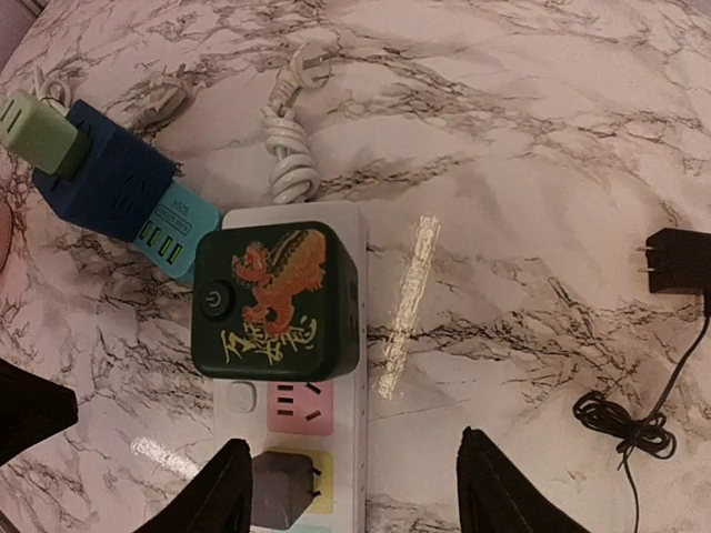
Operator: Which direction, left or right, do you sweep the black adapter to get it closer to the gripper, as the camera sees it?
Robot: left
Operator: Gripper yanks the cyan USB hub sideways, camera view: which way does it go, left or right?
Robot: right
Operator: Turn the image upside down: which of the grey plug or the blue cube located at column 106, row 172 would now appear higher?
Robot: the grey plug
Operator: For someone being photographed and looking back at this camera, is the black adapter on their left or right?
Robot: left
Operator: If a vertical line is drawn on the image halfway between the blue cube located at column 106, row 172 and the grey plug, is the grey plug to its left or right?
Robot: right
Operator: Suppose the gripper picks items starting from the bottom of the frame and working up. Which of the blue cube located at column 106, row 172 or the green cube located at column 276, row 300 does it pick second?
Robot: the blue cube
